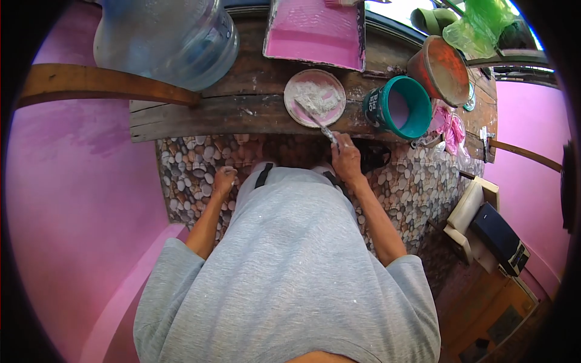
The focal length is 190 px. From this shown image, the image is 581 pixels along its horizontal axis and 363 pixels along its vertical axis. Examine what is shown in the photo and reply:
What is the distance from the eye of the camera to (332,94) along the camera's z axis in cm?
49.7

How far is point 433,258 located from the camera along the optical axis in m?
1.737

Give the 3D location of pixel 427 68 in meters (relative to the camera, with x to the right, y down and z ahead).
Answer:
(0.380, -0.330, 0.339)

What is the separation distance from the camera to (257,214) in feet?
0.961

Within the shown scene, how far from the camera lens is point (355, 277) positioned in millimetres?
214

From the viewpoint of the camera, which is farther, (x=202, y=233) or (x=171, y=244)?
(x=202, y=233)

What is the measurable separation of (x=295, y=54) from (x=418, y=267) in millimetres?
620

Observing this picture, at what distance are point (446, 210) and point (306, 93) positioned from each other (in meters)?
2.041

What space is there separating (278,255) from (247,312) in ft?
0.284

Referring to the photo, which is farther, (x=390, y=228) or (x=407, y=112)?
(x=407, y=112)

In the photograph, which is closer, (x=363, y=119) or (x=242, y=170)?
(x=363, y=119)

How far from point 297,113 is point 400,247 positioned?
45.0cm

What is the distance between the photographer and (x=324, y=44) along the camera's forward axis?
43.8 centimetres

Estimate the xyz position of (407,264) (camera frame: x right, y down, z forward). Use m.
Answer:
(0.226, 0.154, 0.289)

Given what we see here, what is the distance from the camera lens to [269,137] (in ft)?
3.979

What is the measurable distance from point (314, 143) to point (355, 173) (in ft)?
2.705

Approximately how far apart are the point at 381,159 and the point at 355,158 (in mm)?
799

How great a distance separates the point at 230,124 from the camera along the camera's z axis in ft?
1.703

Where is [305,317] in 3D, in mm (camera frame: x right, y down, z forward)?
(14, 134, 155)

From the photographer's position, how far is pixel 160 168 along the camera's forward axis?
1235 mm

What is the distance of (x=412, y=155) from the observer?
1313mm

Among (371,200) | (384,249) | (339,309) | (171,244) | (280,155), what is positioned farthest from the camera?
(280,155)

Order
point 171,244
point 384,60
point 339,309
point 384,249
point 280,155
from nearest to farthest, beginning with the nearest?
point 339,309 → point 171,244 → point 384,249 → point 384,60 → point 280,155
